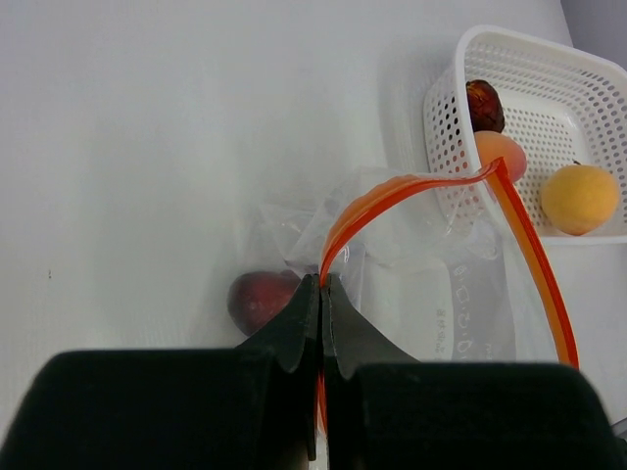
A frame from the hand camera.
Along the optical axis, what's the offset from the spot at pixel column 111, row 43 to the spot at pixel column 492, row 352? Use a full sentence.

Seen from the camera, the spot at pixel column 492, row 352 lies further off than the spot at pixel column 111, row 43 by about 3.9 in.

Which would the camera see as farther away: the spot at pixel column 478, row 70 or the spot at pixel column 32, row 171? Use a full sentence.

Of the spot at pixel column 478, row 70 and the spot at pixel column 32, row 171, the camera is farther from the spot at pixel column 478, row 70.

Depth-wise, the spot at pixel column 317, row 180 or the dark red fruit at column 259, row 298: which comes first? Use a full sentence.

In the comparison between the spot at pixel column 317, row 180 and the dark red fruit at column 259, row 298, the closer to the camera is the dark red fruit at column 259, row 298.

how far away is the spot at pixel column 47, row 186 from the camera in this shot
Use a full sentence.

The distance between the lens and the spot at pixel column 47, row 186 is 11.0 in.

